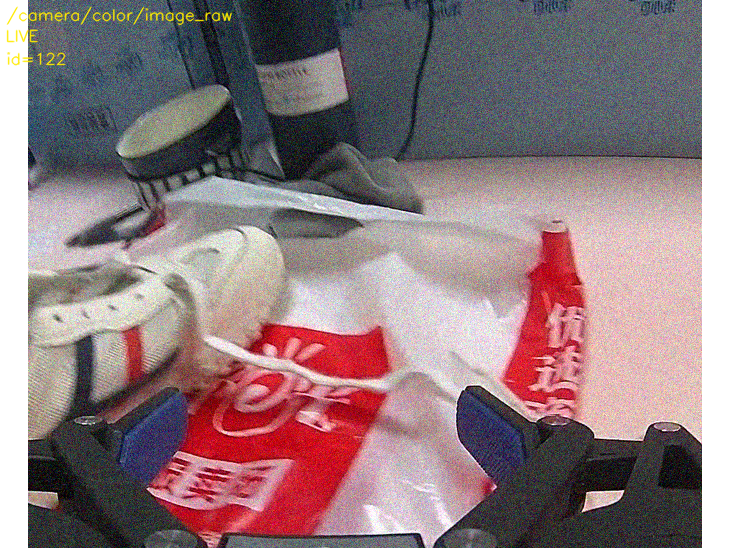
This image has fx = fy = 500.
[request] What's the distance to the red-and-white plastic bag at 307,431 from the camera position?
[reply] About 218 mm.
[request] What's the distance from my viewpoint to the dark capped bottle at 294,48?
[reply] About 329 mm.
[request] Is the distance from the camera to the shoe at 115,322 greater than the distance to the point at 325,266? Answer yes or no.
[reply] No.
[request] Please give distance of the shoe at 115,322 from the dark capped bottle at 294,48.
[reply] About 225 mm.
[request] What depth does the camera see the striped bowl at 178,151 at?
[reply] About 380 mm.
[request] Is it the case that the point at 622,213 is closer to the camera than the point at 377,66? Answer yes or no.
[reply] Yes.
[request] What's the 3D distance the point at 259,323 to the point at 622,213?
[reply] About 256 mm.
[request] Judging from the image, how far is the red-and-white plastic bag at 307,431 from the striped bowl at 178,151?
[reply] About 265 mm.
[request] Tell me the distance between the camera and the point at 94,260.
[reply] About 403 mm.
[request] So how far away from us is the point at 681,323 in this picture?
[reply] About 234 mm.
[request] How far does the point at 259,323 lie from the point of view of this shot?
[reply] About 278 mm.
